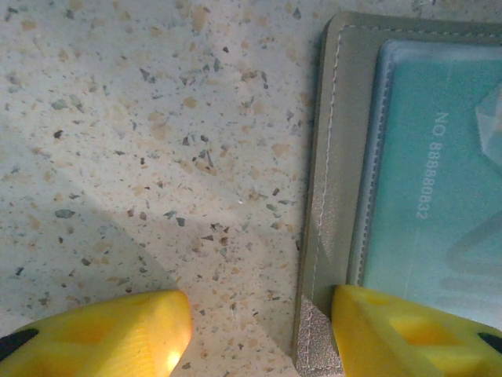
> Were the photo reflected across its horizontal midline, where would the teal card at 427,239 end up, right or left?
right
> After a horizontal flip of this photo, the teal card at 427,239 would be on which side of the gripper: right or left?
left
